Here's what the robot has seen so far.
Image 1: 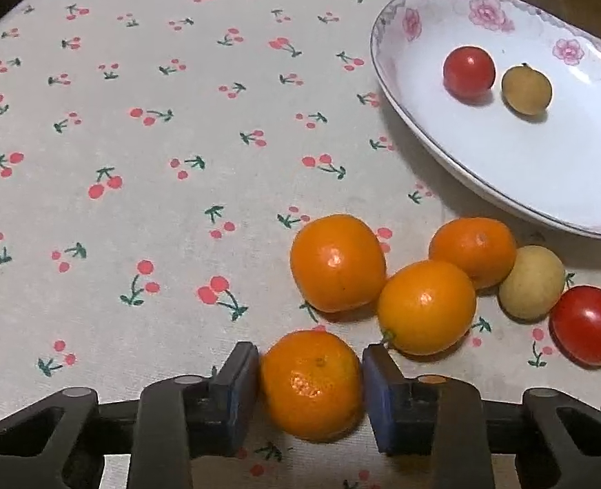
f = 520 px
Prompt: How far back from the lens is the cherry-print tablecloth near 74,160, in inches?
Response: 8.1 inches

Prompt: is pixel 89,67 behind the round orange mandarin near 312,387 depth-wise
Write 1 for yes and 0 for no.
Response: 1

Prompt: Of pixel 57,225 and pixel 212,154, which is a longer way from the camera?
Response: pixel 212,154

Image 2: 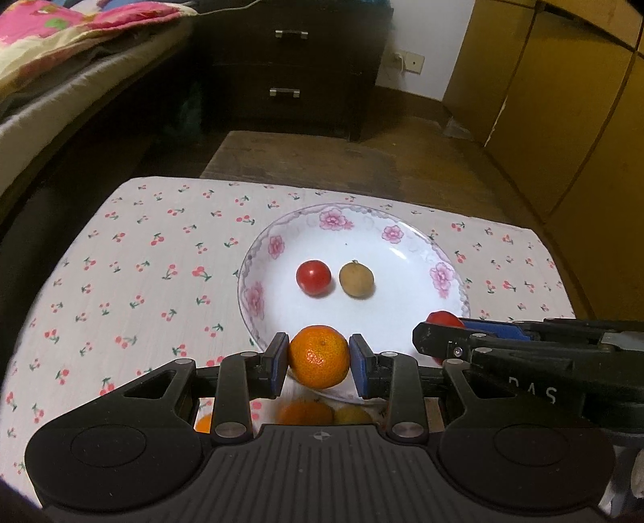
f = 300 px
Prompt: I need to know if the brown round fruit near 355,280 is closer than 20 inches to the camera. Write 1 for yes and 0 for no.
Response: 1

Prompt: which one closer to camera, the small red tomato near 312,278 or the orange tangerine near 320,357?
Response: the orange tangerine

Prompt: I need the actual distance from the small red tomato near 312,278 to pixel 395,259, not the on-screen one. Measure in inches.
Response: 3.7 inches

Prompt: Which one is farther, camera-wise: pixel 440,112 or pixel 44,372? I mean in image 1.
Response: pixel 440,112

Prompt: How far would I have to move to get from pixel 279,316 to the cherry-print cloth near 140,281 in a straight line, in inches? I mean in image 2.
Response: 5.3 inches

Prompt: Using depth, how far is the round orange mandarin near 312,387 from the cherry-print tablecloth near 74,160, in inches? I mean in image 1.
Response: 5.6 inches

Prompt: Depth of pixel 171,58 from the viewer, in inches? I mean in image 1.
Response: 9.8 inches

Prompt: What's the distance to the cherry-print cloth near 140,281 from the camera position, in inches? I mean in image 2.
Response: 9.4 inches

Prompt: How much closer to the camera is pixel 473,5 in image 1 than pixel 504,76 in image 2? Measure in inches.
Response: 18.1 inches

